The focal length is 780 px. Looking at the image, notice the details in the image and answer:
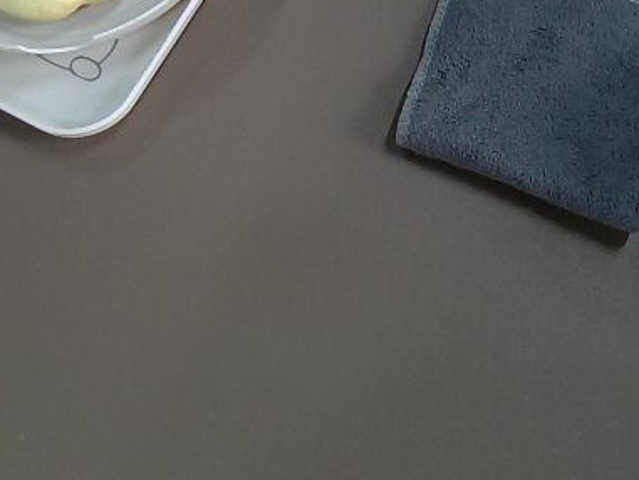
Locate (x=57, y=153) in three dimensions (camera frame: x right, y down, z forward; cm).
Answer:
(-13.3, -4.4, 39.3)

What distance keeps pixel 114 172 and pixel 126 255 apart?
0.146 ft

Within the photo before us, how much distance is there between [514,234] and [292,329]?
11.3cm

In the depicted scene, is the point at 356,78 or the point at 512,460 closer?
the point at 512,460

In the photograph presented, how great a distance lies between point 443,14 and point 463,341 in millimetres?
167

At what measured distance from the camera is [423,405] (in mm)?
348

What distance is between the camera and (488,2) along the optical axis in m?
0.390

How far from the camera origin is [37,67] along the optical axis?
404 mm

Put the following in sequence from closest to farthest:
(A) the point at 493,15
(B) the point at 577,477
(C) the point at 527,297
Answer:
1. (B) the point at 577,477
2. (C) the point at 527,297
3. (A) the point at 493,15

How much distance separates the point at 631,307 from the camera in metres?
0.352

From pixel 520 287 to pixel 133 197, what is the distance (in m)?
0.191

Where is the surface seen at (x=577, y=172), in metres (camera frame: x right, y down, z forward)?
(0.120, -0.032, 0.359)

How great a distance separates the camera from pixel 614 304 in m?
0.353

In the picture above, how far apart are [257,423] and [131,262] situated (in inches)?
3.83

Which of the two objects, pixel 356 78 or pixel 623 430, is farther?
pixel 356 78

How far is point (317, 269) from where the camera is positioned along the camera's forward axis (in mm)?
368

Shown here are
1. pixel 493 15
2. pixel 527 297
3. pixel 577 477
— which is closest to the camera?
pixel 577 477

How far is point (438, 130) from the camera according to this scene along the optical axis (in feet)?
1.199

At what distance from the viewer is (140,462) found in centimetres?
35.0

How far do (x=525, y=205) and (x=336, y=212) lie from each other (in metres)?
0.091

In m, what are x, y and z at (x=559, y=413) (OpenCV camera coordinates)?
(0.105, 0.075, 0.343)

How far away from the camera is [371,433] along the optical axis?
346 mm

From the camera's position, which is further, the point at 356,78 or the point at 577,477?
the point at 356,78
